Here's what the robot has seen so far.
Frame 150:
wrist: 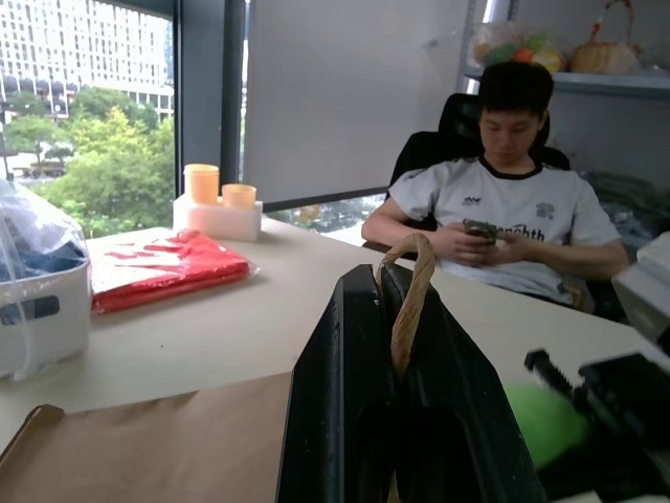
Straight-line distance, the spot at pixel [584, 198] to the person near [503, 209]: 20.3 centimetres.
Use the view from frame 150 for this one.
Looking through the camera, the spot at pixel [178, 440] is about 31.2 centimetres away.
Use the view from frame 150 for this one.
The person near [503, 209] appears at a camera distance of 104.5 centimetres.
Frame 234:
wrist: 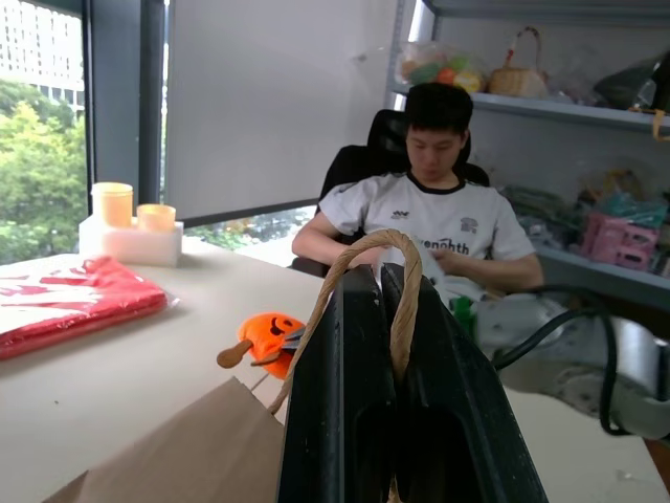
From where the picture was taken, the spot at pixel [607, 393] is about 26.5 centimetres away.
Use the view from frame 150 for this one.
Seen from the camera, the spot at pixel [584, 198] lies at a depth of 102.9 centimetres.
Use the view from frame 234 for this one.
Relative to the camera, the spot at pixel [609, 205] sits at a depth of 130.5 centimetres.
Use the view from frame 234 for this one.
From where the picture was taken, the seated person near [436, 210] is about 108.9 centimetres away.
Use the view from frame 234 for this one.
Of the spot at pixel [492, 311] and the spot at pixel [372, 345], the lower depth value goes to the spot at pixel [372, 345].
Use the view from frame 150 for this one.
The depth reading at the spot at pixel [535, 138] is 111.2 centimetres.
